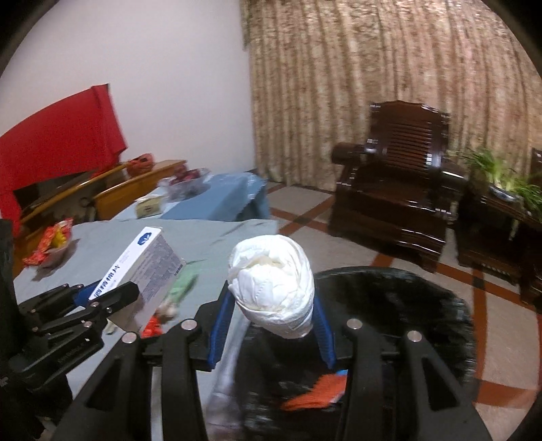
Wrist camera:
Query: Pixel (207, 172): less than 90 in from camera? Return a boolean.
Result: True
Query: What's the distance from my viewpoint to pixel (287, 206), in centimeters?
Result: It's 195.9 cm away.
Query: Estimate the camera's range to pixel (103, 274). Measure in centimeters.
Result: 43.6 cm from the camera.
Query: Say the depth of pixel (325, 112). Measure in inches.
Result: Somewhere near 74.1 in.
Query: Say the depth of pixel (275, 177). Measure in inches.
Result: 105.1 in, roughly.
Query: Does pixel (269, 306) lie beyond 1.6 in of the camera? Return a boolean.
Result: True
